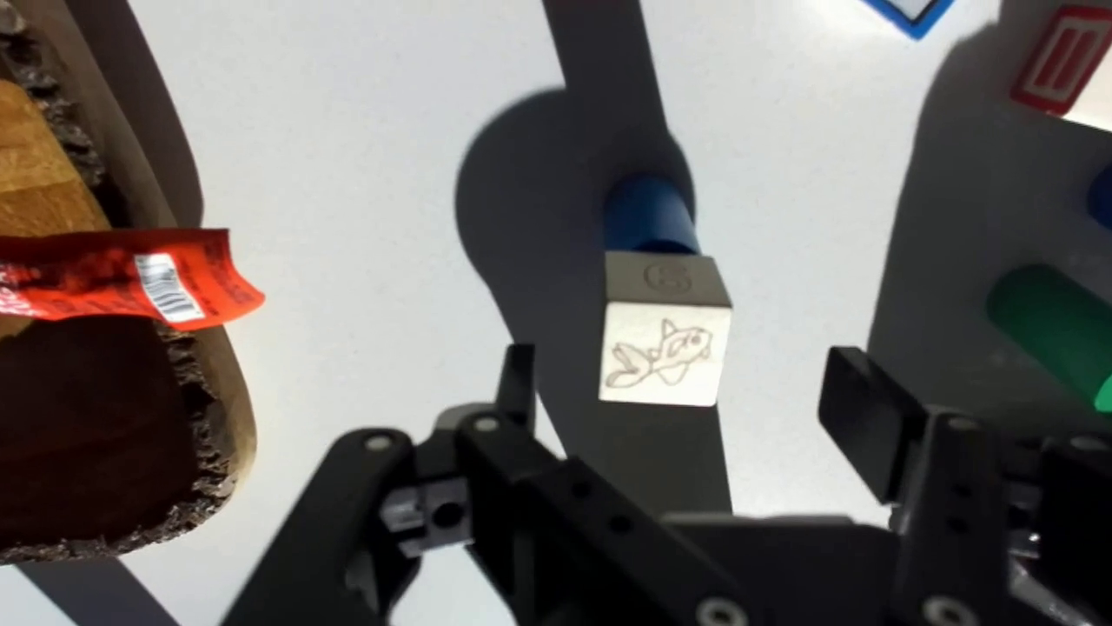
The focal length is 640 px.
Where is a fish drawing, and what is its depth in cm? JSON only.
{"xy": [665, 362], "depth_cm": 15.9}
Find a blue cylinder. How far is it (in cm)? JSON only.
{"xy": [646, 223], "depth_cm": 18.9}
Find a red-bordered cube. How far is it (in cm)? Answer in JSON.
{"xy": [1063, 85], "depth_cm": 18.8}
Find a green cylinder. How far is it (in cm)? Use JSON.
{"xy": [1048, 311], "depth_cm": 22.1}
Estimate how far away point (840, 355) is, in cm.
15.7
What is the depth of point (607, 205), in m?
0.227
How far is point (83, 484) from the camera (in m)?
0.254
